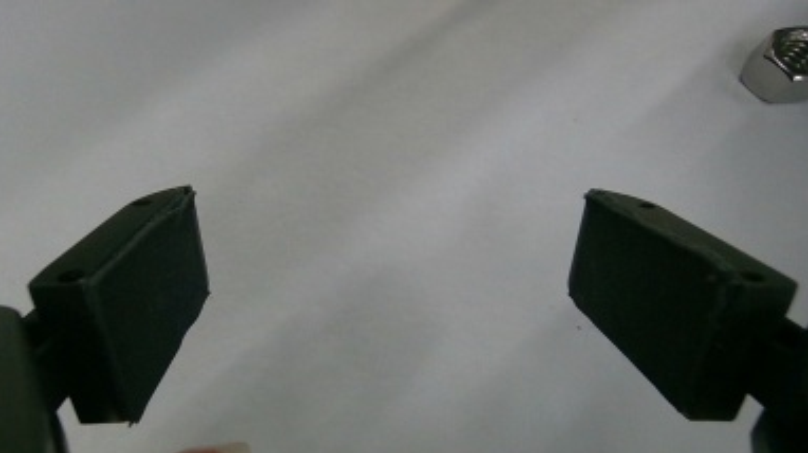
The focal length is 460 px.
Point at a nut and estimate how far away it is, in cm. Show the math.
Location: (777, 66)
Edge pixels: (775, 32), (775, 102)
Size in the image = 102 - 32 = 70 px
Actual size ≈ 2.1 cm
Depth = focal length × actual size / size in the image = 460 × 2.1 / 70 = 13.8 cm
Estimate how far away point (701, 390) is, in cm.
6.9
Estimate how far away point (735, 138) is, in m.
0.148
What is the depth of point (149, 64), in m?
0.178
